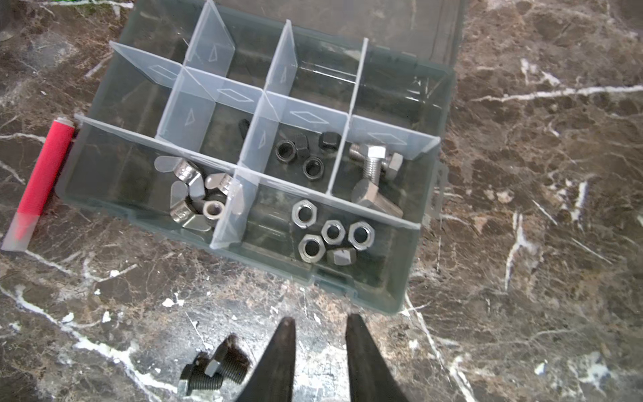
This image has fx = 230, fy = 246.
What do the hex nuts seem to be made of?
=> They seem to be made of metal.
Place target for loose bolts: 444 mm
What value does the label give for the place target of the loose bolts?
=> 444 mm
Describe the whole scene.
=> A clear divided box sits open on a brown, marble-patterned surface, with nuts and bolts sorted into some of its compartments. A red tube-like object lies to the left of the box, and a few dark bolts lie loose below it. Two dark gripper fingers reach in from the bottom edge.
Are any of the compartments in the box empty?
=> Yes, several are empty.
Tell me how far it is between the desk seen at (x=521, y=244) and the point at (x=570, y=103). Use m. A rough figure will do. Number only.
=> 0.15
